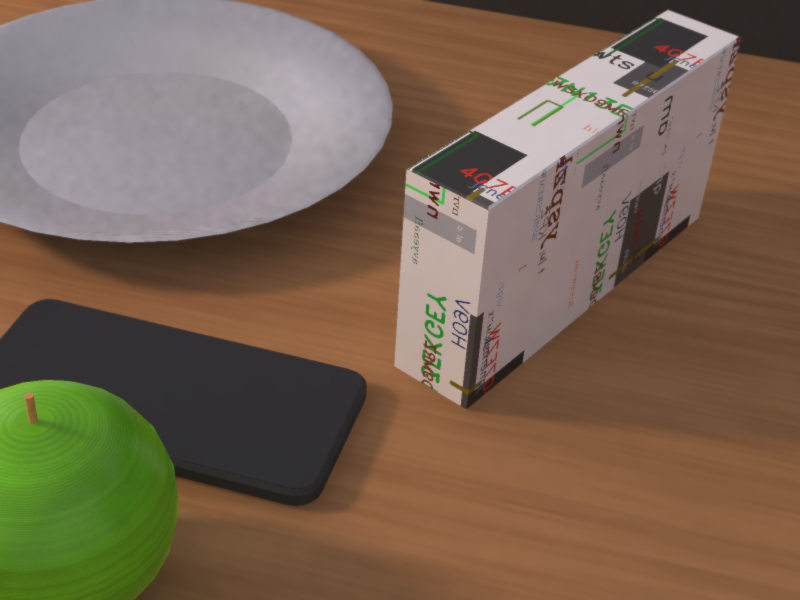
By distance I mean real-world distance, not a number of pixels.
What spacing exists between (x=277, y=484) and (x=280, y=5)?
0.387m

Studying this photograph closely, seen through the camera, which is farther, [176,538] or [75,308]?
[75,308]

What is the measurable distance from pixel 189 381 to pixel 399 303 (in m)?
0.085

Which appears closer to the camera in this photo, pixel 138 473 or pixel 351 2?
pixel 138 473

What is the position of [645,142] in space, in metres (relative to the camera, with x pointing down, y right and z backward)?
(-0.063, 0.098, -0.513)

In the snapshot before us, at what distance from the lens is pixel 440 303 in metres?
0.473

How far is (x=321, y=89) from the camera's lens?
0.653m

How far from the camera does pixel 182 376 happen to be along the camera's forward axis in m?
0.488

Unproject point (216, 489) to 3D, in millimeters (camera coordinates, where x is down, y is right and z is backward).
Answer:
(67, -65, -455)

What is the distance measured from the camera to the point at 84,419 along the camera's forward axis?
0.379 m

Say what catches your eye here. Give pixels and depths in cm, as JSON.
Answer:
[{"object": "plate", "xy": [178, 118], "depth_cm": 64.1}, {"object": "box", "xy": [556, 203], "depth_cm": 47.3}]

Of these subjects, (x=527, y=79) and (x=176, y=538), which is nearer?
(x=176, y=538)

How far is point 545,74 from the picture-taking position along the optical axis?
0.703 metres

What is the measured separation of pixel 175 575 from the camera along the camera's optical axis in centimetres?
42.4

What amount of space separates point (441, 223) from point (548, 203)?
0.141ft

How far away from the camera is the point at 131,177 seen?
0.598m

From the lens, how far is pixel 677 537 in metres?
0.448

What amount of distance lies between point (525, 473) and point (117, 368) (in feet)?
0.521
